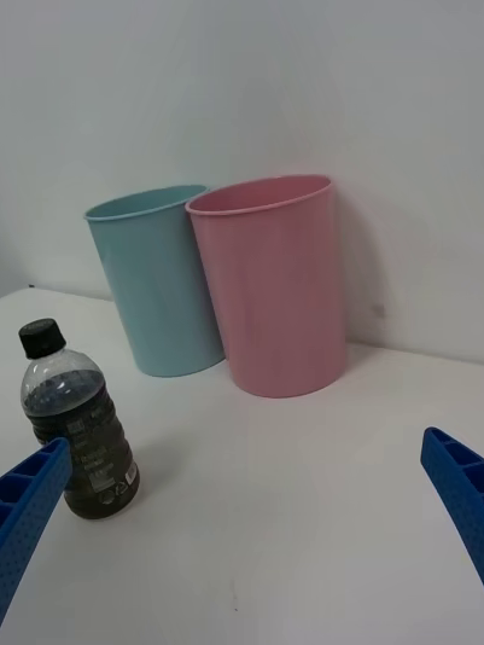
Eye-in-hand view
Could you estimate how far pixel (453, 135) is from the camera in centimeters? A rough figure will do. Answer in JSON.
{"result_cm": 46}
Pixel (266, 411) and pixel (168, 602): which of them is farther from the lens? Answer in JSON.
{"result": "pixel (266, 411)"}
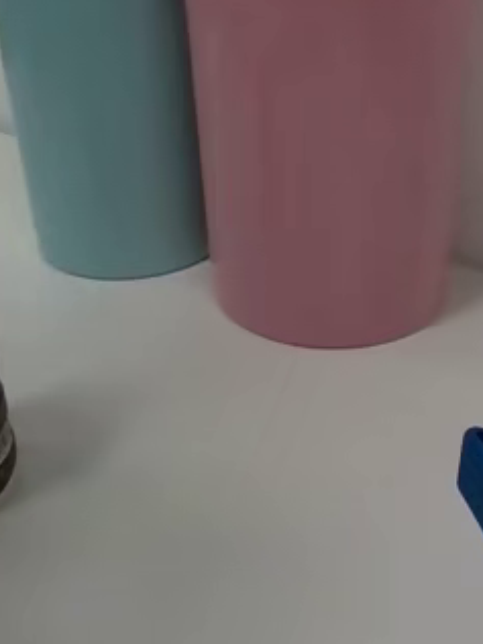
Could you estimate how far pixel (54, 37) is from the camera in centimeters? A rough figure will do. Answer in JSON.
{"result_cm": 47}
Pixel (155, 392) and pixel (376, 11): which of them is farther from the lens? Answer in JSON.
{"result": "pixel (155, 392)"}
